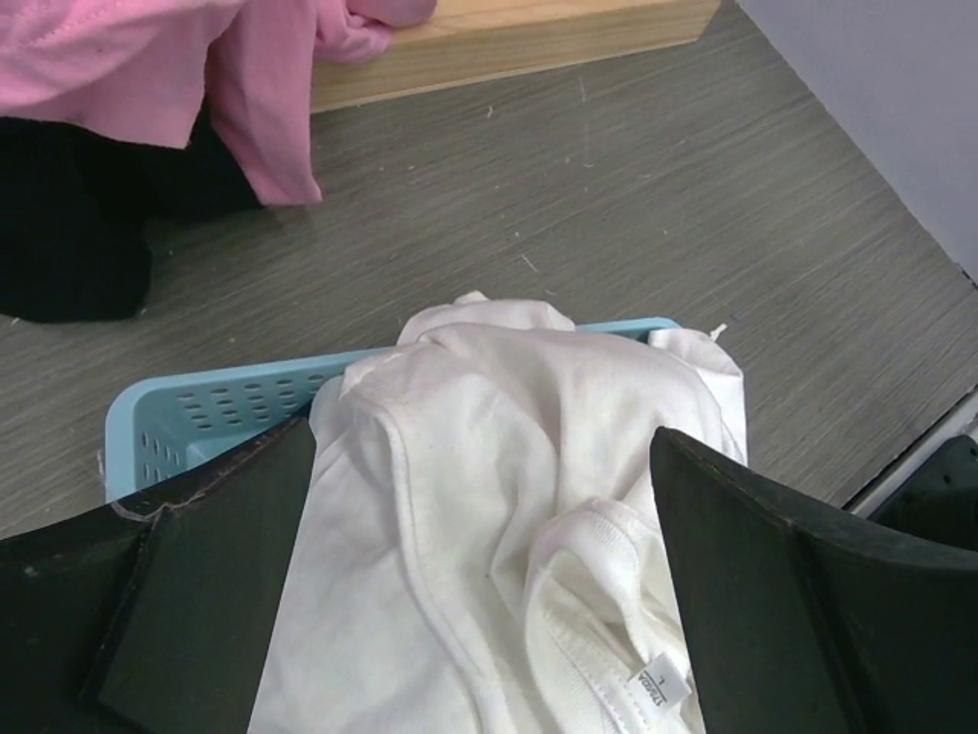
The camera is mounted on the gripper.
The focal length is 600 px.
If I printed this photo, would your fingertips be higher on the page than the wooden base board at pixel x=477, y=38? No.
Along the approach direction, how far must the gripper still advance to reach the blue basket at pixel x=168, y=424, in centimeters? Around 8.4cm forward.
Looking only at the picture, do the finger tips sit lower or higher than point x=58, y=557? The finger tips are higher in the picture.
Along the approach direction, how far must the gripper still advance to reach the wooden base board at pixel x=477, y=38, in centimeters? Around 38.6cm forward.
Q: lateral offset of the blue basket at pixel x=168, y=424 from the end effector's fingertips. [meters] I'd say 0.156m to the left.
